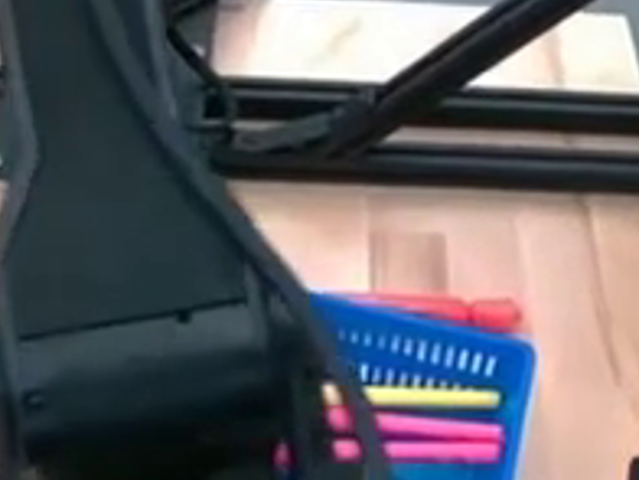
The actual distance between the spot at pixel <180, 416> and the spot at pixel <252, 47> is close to 51.6 cm.
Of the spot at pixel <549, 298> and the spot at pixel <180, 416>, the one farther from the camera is the spot at pixel <549, 298>.
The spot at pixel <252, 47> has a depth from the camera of 74.2 cm.
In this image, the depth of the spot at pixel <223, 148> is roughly 65.2 cm.
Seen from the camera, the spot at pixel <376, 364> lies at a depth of 54.3 cm.
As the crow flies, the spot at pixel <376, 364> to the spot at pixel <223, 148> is 18.3 cm.
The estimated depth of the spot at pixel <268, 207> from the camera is 64.9 cm.
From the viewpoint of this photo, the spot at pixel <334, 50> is 74.3 cm away.
